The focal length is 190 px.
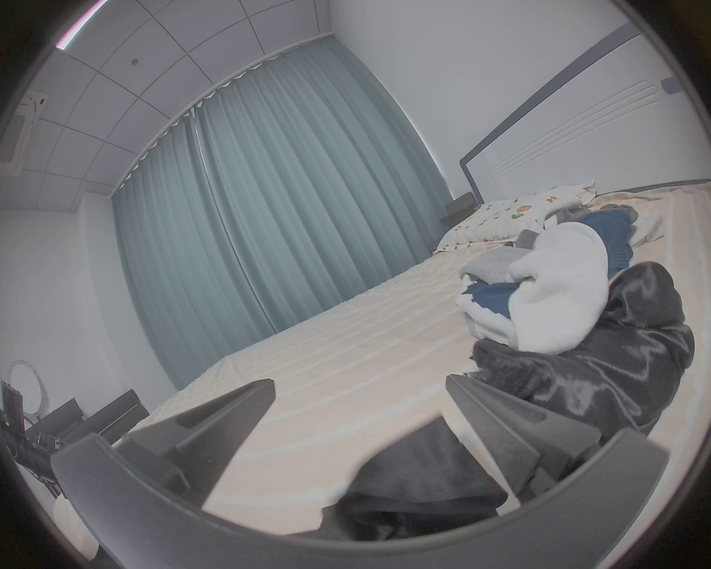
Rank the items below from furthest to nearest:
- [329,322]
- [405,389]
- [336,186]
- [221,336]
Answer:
1. [221,336]
2. [336,186]
3. [329,322]
4. [405,389]

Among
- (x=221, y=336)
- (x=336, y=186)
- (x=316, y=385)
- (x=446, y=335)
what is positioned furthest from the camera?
(x=221, y=336)

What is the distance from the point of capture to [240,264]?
1.385 metres

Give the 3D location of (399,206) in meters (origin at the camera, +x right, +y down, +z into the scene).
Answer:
(0.338, -0.587, 1.362)

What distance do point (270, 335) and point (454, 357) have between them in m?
1.485

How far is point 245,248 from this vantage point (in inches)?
53.87

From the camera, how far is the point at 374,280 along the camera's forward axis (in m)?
1.402

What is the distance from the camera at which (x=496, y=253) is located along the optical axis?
0.937 ft

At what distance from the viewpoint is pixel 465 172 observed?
38.94 inches

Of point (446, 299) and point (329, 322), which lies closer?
point (446, 299)

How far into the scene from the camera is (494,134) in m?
0.638

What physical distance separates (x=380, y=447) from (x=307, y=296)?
1.317 meters

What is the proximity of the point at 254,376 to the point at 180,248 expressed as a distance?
5.374 ft

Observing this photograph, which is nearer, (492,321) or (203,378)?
(492,321)

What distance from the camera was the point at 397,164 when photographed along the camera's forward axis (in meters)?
1.317

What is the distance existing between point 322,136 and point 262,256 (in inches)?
41.36

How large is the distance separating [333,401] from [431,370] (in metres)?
0.152

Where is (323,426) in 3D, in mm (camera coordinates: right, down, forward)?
(-41, 188, 219)

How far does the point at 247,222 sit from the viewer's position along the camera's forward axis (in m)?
1.343

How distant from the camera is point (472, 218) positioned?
34.34 inches

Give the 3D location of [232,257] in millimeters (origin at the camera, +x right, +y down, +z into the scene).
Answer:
(-978, -221, 1374)

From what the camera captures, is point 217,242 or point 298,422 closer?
point 298,422

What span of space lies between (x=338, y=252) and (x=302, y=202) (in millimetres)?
461
